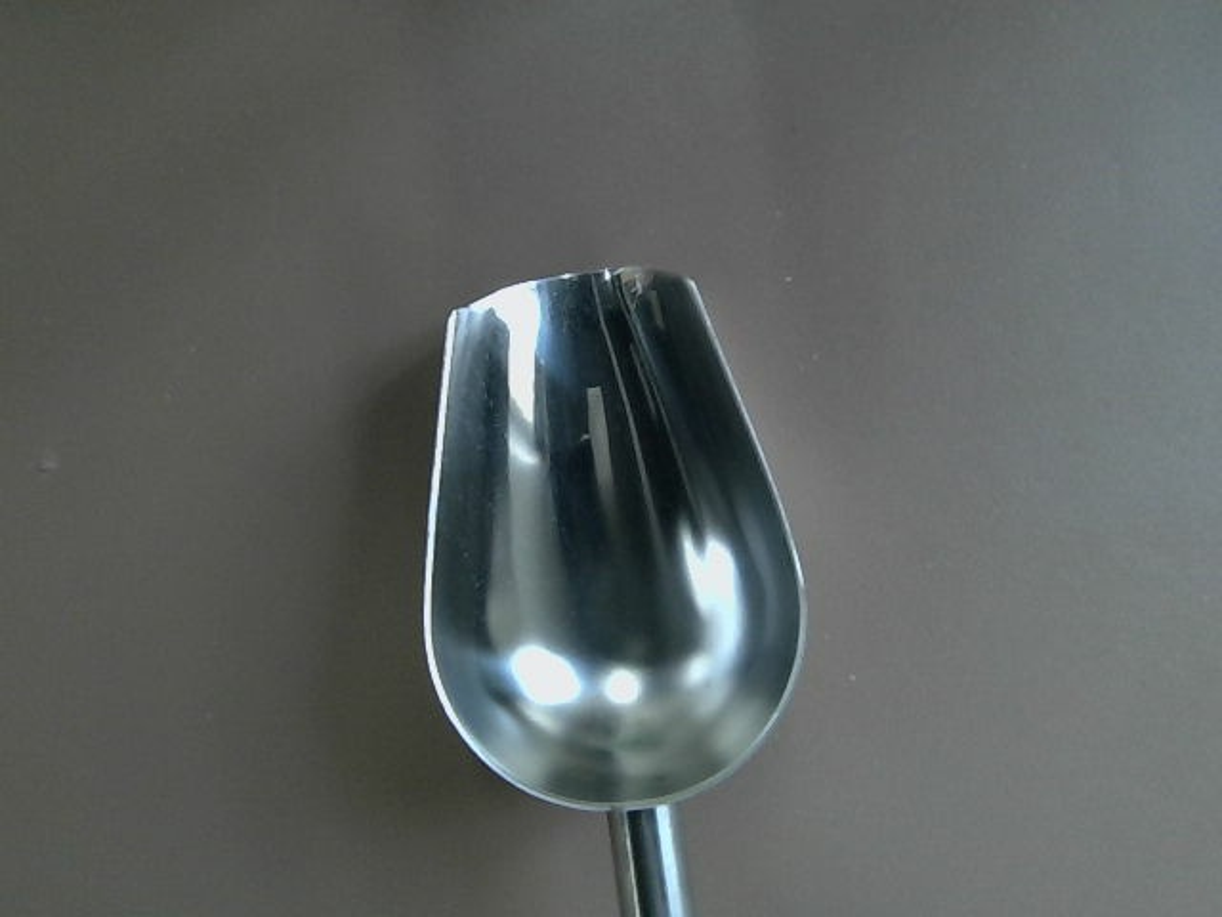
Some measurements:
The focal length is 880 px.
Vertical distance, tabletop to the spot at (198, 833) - 0 millimeters
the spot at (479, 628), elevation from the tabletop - 15 millimeters
